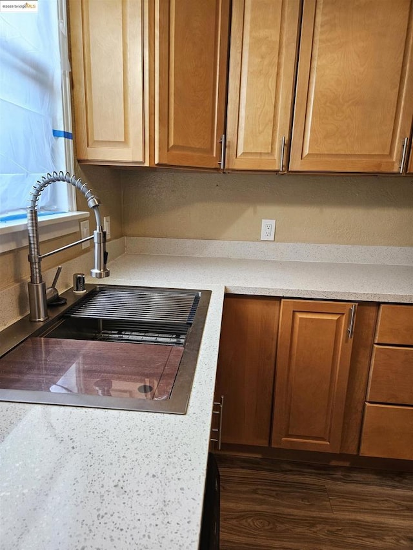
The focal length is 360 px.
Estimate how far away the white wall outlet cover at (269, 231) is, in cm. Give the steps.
Edges: (269, 219), (267, 241)
Actual size ≈ 12.4 cm
Size in the image = sqrt((269 - 267)^2 + (241 - 219)^2) = 22 px
Depth = focal length * actual size / size in the image = 360 * 12.4 / 22 = 202.9 cm
